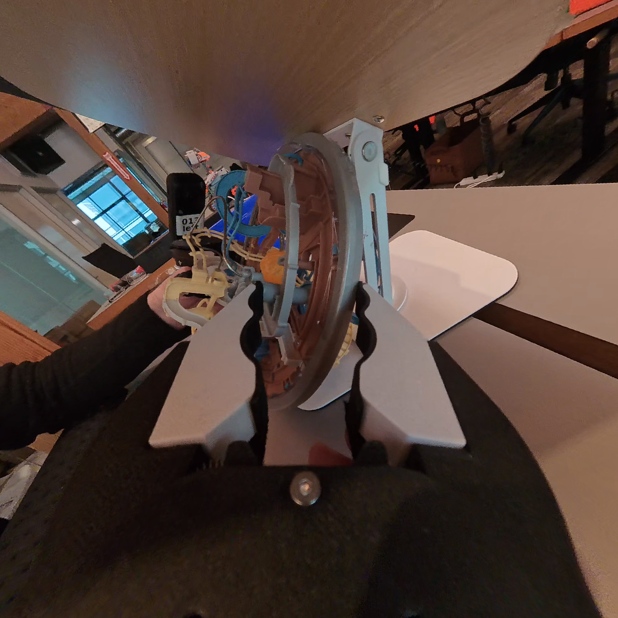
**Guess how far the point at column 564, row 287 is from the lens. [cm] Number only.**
18.3

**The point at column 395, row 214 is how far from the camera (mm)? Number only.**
403

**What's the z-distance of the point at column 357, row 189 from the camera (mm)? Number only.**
128

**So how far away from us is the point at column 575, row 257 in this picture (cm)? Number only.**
19.5

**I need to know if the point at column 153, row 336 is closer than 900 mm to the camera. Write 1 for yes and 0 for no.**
1

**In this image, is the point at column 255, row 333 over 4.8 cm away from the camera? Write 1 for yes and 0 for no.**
1

